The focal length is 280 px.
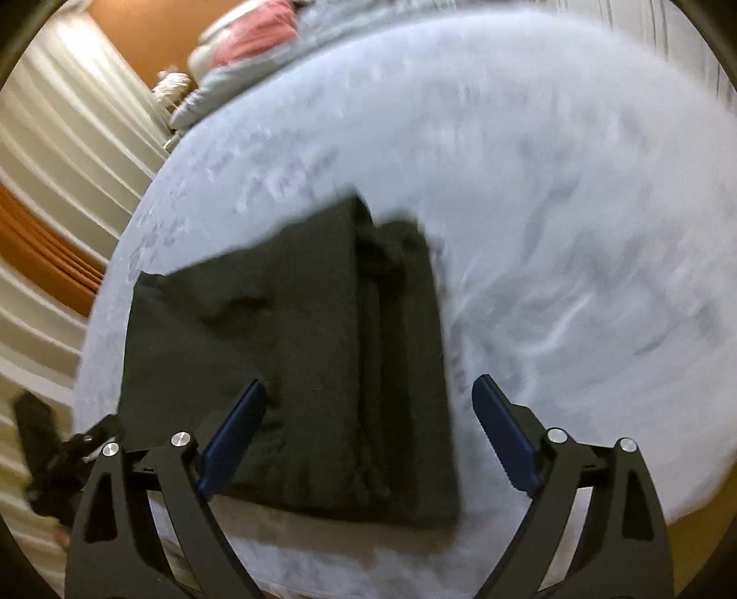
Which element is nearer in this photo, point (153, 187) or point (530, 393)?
point (530, 393)

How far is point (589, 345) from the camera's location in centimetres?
11.1

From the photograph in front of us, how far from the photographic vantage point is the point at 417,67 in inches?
12.38

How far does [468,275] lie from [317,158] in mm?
209

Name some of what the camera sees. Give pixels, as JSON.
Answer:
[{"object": "pants", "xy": [295, 360]}]

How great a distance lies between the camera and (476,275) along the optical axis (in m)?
0.150

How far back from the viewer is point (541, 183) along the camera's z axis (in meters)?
0.159

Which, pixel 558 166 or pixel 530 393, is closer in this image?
pixel 530 393

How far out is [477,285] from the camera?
14.8 cm

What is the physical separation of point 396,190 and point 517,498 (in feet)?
0.689

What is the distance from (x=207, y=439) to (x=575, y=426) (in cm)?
15.0

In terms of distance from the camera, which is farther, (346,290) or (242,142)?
(242,142)

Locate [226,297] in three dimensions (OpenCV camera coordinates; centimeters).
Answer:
(-11.1, -0.3, 20.0)

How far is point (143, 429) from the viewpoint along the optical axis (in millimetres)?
174

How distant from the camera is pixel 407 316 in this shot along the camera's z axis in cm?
15.6

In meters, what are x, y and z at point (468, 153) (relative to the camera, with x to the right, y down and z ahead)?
(0.077, -0.118, 0.194)

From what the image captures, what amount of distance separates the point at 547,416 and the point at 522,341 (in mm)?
40

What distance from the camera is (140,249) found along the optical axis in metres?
0.416
